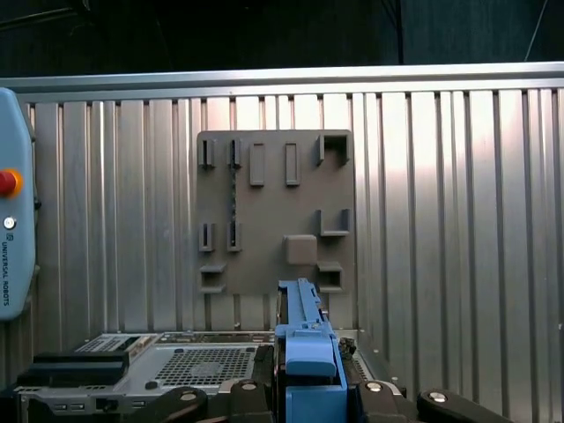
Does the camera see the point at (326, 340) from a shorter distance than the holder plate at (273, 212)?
Yes
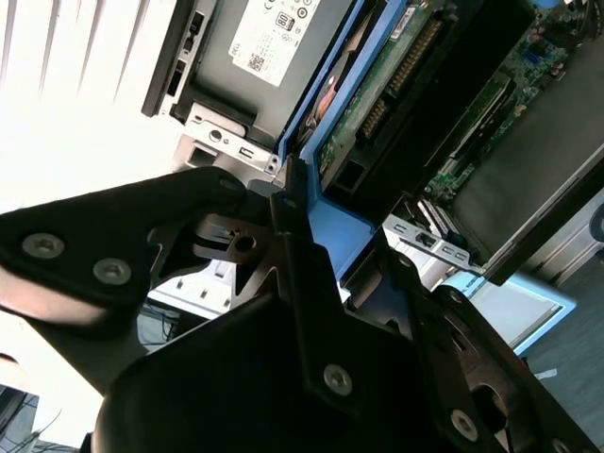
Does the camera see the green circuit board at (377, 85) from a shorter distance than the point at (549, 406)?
No
